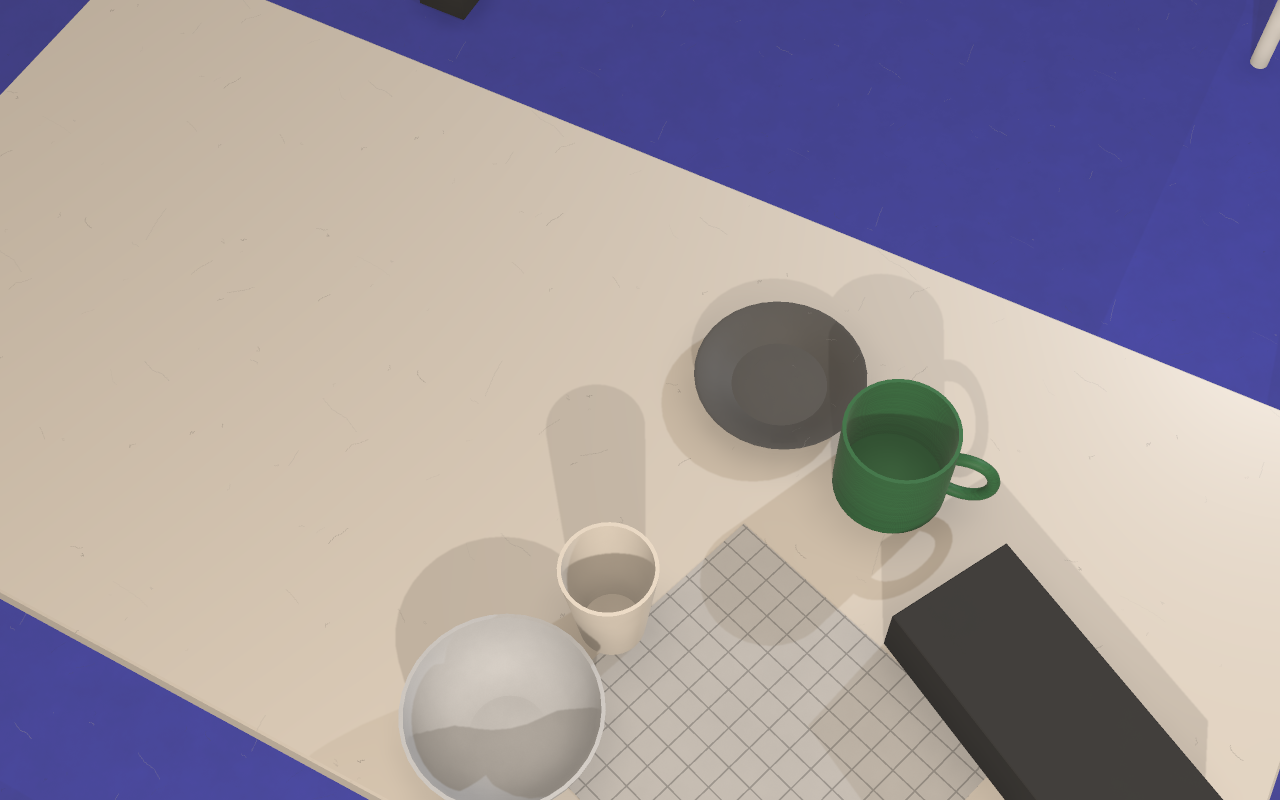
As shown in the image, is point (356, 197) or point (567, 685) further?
point (356, 197)

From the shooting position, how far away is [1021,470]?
1.280m

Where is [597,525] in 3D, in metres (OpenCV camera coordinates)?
(-0.031, 0.091, 1.147)

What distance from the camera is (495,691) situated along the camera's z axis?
3.892 ft

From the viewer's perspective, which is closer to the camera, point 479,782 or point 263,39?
point 479,782

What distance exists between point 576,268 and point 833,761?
0.485 metres

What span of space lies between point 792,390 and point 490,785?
0.409 m

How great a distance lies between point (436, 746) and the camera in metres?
1.153

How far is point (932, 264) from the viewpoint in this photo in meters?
2.378

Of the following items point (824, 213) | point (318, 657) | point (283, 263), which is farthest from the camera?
point (824, 213)

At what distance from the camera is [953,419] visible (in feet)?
3.982

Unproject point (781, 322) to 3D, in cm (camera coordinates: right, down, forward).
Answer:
(12.0, -6.6, 134.0)

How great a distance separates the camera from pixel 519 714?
1178 millimetres

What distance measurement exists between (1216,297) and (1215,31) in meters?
0.536

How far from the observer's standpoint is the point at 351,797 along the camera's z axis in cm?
198.1

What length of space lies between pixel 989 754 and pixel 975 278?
52.63 inches

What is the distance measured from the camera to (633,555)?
1.169m

